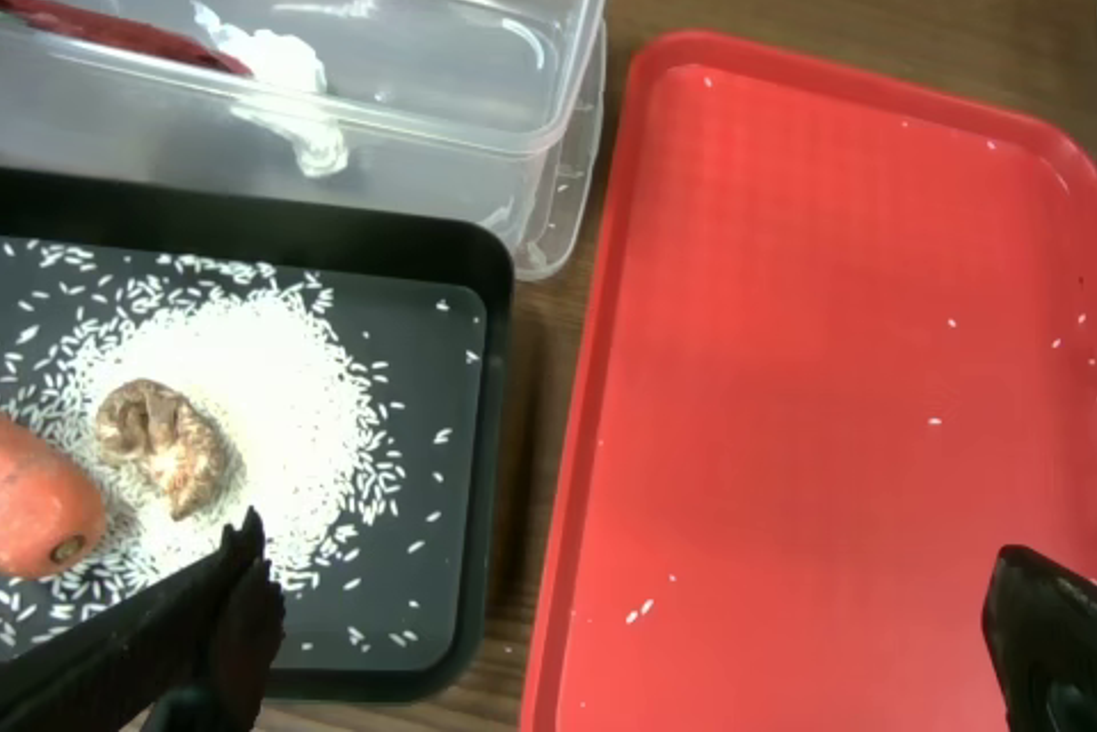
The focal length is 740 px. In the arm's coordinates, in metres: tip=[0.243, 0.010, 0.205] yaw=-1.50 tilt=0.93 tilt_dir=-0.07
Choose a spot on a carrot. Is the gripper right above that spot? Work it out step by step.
Carrot: at (23, 502)
Going straight down, the gripper lands at: (518, 654)
Offset right in the picture ≈ -0.166 m
Offset up in the picture ≈ 0.040 m
Picture right, in the arm's axes = (cos(yaw), sin(yaw)) = (cos(-1.50), sin(-1.50)) = (0.071, -0.997)
Picture up, in the arm's axes = (-sin(yaw), cos(yaw)) = (0.997, 0.071)
Move = offset right · picture right + offset up · picture up = -0.166 · (0.071, -0.997) + 0.040 · (0.997, 0.071) = (0.028, 0.168) m
New position = tip + move = (0.243, 0.010) + (0.028, 0.168) = (0.271, 0.178) m
Length of the move = √(0.028² + 0.168²) = 0.170 m
Lined up (within 0.02 m)? 0.170 ≥ 0.02, so no
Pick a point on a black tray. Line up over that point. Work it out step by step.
Black tray: at (398, 261)
Going straight down, the gripper lands at: (518, 654)
Offset right in the picture ≈ -0.066 m
Offset up in the picture ≈ 0.158 m
Picture right, in the arm's axes = (cos(yaw), sin(yaw)) = (cos(-1.50), sin(-1.50)) = (0.071, -0.997)
Picture up, in the arm's axes = (-sin(yaw), cos(yaw)) = (0.997, 0.071)
Move = offset right · picture right + offset up · picture up = -0.066 · (0.071, -0.997) + 0.158 · (0.997, 0.071) = (0.153, 0.077) m
New position = tip + move = (0.243, 0.010) + (0.153, 0.077) = (0.396, 0.087) m
Length of the move = √(0.153² + 0.077²) = 0.171 m
Lined up before the move (within 0.02 m)? 0.171 ≥ 0.02, so no
